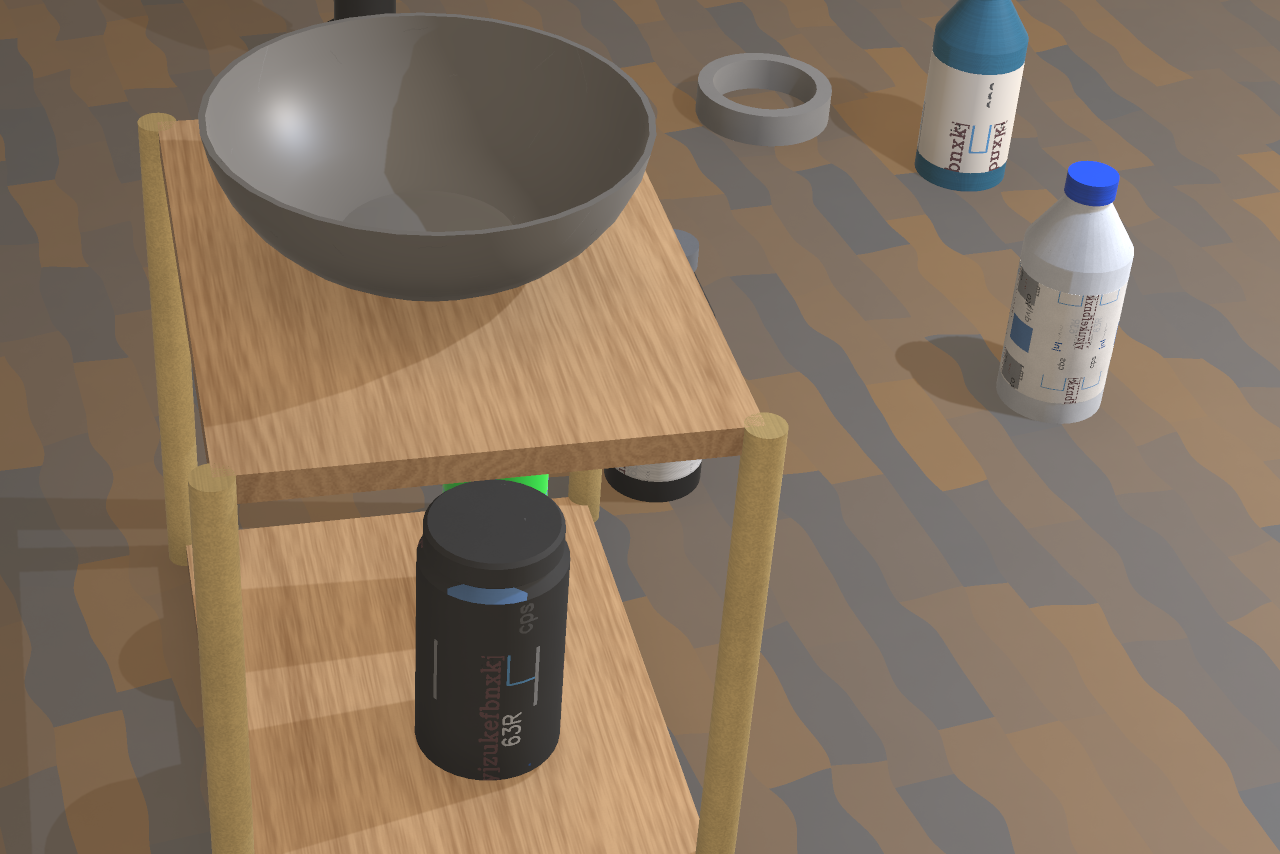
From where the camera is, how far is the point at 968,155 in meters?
1.613

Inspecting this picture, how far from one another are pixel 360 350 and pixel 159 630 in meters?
0.315

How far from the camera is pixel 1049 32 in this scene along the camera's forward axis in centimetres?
184.2

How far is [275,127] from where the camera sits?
1.038 metres

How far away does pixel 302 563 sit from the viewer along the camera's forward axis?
1237mm

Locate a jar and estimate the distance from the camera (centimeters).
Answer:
[490,629], 105.1 centimeters

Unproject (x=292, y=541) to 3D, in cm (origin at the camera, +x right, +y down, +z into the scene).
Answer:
(-18.8, 6.2, 125.2)

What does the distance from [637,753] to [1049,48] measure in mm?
882

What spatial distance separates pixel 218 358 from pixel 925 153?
796 millimetres

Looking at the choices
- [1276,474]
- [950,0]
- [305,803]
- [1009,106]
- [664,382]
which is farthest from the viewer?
[950,0]

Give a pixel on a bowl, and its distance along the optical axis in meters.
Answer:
(426, 150), 1.070 meters

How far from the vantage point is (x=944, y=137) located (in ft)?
5.286

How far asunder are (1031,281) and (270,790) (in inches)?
21.69

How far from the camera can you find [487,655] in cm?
106.0

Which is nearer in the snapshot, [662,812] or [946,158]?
[662,812]

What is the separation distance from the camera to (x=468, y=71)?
1.074m

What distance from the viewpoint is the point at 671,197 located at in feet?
5.242

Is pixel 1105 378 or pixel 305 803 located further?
pixel 1105 378

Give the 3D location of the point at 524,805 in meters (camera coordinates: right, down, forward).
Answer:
(-0.055, 0.180, 1.105)
